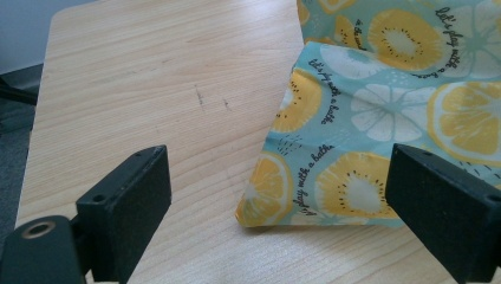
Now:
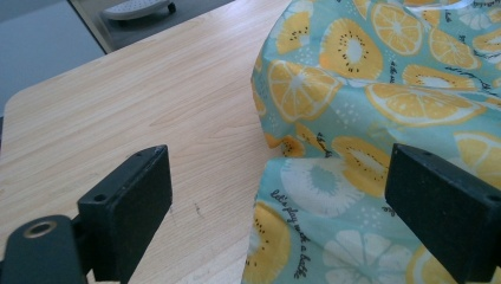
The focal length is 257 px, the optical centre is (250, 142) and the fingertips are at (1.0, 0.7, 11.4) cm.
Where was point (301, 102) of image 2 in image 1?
out of view
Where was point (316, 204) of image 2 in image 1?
[350, 68]
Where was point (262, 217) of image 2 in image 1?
[298, 80]
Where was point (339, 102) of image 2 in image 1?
out of view
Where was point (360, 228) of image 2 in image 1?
[389, 84]
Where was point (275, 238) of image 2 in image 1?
[308, 95]
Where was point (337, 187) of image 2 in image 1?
[370, 60]
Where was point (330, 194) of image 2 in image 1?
[364, 62]
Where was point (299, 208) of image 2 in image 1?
[333, 73]
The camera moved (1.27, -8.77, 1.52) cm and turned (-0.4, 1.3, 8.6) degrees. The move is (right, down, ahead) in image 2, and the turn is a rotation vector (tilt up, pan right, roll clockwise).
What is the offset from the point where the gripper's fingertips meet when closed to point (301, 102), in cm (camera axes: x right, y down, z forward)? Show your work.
Same point in image 1: out of view, so can't triangulate
Estimated depth ≈ 15.5 cm
Right of the camera = (x − centre x) × depth / focal length = (301 − 250) × 15.5 / 257 = 3.1 cm
Down from the camera = (y − centre y) × depth / focal length = (102 − 142) × 15.5 / 257 = -2.4 cm
From the fingertips = (right, down, depth) − fingertips = (3.1, -2.4, 15.5) − (1.0, 0.7, 11.4) = (2.1, -3.1, 4.1) cm
Between the fingers? no
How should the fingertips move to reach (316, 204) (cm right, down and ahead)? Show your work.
Same point in image 1: (350, 68)
Lens distortion: small
Corrected for the turn = (350, 68) rotated by (0.4, -1.3, -8.6) degrees = (331, 53)
Disparity in y = 53 − 204 = -151 px
Pixels from centre = 53 − 142 = -89 px
Depth = (focal length × move down − pixels from centre × move ahead) / disparity = (257 × (-8.77) − (-89) × 1.52) / (-151) = (-2253.89 − (-135.28)) / (-151) = -2118.61 / (-151) = 14.0 cm
Right of the camera = (x − centre x) × depth / focal length = (316 − 250) × 14.0 / 257 = 3.6 cm
Down from the camera = (y − centre y) × depth / focal length = (204 − 142) × 14.0 / 257 = 3.4 cm
From the fingertips = (right, down, depth) − fingertips = (3.6, 3.4, 14.0) − (1.0, 0.7, 11.4) = (2.6, 2.7, 2.6) cm
Between the fingers? no
